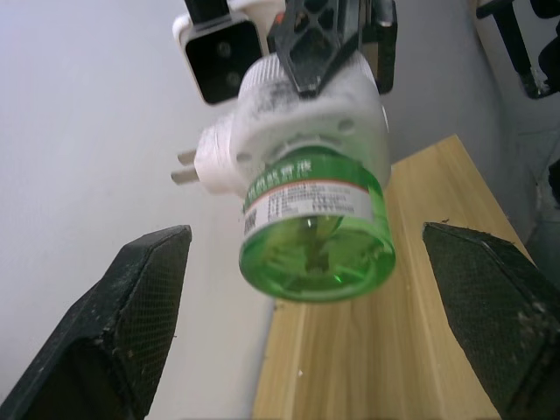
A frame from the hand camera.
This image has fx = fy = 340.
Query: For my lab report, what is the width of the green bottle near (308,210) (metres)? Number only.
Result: 0.039
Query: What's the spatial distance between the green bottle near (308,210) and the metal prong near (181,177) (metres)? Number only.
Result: 0.076
